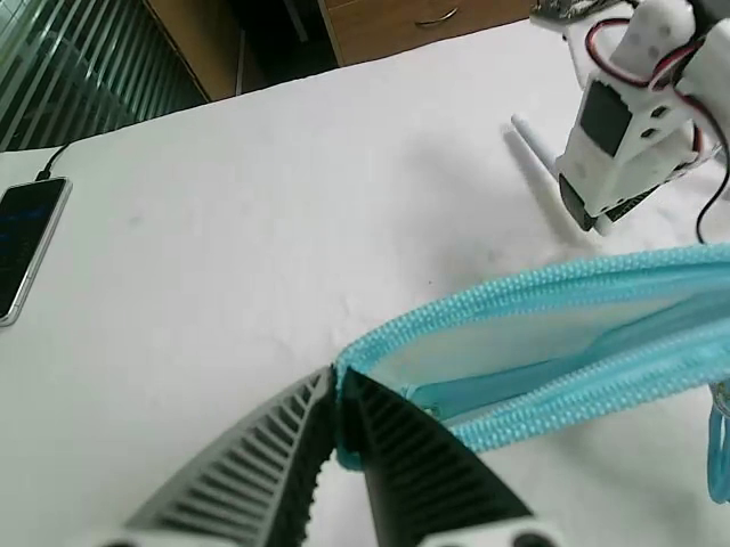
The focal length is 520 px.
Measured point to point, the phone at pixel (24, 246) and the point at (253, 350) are 11.4 inches apart.
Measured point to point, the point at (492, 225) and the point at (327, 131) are 7.4 inches apart.
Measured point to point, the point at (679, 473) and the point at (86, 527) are 14.3 inches apart.
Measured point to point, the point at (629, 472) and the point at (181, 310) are 12.8 inches apart.
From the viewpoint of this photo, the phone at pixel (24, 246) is 20.0 inches away.
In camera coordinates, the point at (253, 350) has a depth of 14.9 inches.
